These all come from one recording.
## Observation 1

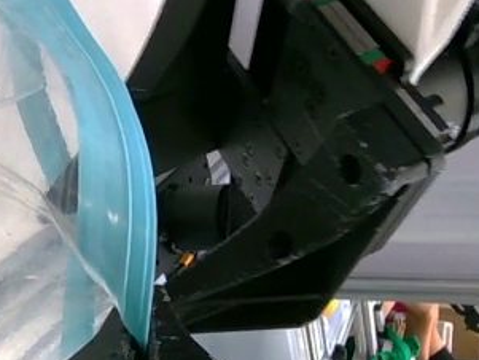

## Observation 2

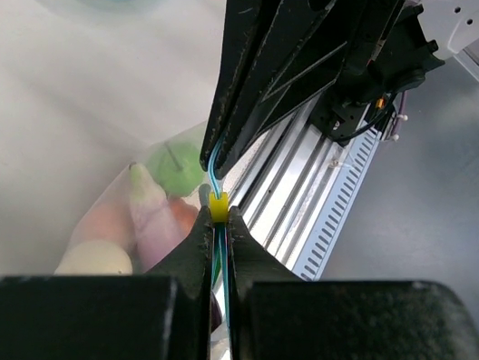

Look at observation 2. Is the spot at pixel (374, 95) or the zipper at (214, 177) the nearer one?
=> Of the spot at pixel (374, 95) and the zipper at (214, 177), the shallower in depth is the zipper at (214, 177).
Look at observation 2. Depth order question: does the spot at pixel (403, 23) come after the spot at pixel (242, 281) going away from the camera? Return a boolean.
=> True
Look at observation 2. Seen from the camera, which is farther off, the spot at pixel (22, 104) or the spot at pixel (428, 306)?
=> In terms of distance to the camera, between the spot at pixel (22, 104) and the spot at pixel (428, 306) the larger belongs to the spot at pixel (22, 104).
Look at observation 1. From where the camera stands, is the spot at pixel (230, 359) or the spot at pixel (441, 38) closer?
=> Looking at the spot at pixel (230, 359) and the spot at pixel (441, 38), the camera sits closer to the spot at pixel (441, 38).
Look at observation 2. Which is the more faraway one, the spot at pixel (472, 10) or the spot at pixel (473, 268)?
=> For the spot at pixel (472, 10) versus the spot at pixel (473, 268), the deeper object is the spot at pixel (473, 268).
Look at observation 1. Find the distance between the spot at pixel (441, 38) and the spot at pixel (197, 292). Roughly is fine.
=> Straight-line distance, the spot at pixel (441, 38) to the spot at pixel (197, 292): 10 centimetres.
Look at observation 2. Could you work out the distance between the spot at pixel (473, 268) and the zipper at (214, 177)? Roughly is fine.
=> The spot at pixel (473, 268) and the zipper at (214, 177) are 59 centimetres apart.
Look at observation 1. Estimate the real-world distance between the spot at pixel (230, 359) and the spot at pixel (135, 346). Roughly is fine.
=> A string stretched from the spot at pixel (230, 359) to the spot at pixel (135, 346) would measure 65 centimetres.
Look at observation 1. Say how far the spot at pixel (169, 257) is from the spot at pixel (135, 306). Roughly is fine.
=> The spot at pixel (135, 306) lies at a distance from the spot at pixel (169, 257) of about 46 centimetres.
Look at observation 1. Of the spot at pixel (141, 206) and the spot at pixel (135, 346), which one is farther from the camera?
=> Ranking the spot at pixel (135, 346) and the spot at pixel (141, 206) by depth, the farther comes out as the spot at pixel (141, 206).
